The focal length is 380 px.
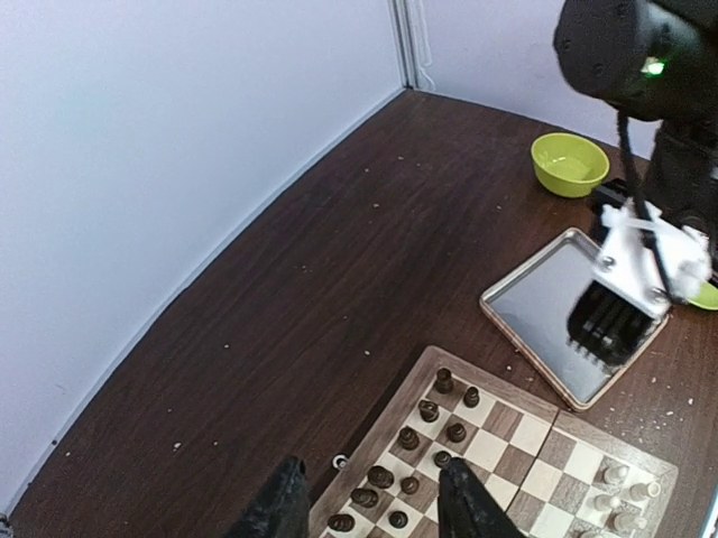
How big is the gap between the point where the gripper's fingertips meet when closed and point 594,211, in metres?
0.188

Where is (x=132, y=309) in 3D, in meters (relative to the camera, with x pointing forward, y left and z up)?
(0.481, 0.347, -0.043)

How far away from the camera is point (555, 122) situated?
0.634 meters

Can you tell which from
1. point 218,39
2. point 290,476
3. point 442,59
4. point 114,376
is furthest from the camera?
point 442,59

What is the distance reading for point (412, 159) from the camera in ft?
1.902

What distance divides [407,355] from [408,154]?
1.139 ft

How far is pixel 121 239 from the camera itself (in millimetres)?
430

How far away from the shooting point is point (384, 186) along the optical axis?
554 millimetres

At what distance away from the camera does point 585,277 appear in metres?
0.402

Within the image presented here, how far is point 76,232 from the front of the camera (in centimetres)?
37.3

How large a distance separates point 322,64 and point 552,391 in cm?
59.9

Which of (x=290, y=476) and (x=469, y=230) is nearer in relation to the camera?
(x=290, y=476)

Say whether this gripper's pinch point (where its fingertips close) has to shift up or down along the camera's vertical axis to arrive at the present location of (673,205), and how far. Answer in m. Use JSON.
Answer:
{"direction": "up", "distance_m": 0.092}

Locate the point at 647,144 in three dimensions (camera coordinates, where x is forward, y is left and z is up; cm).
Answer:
(49.9, -47.7, 23.4)

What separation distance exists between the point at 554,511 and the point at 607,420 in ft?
0.365

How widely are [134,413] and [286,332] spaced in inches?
9.41

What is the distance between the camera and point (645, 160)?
0.498 m

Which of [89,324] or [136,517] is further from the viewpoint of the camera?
[89,324]

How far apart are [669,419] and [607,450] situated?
96 mm

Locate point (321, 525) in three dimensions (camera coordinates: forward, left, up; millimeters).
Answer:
(285, 42, -217)

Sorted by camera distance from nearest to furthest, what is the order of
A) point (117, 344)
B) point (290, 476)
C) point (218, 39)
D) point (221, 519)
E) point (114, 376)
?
point (290, 476)
point (221, 519)
point (218, 39)
point (114, 376)
point (117, 344)

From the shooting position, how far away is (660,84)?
0.338 feet

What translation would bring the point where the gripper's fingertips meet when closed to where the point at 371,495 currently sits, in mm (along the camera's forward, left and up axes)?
(195, -1, -132)

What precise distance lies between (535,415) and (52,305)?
0.573m

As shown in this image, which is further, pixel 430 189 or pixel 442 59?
pixel 442 59

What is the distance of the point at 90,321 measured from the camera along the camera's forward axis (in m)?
0.428

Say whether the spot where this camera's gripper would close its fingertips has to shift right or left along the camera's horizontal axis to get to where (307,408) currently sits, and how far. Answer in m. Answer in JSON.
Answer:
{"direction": "left", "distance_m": 0.066}
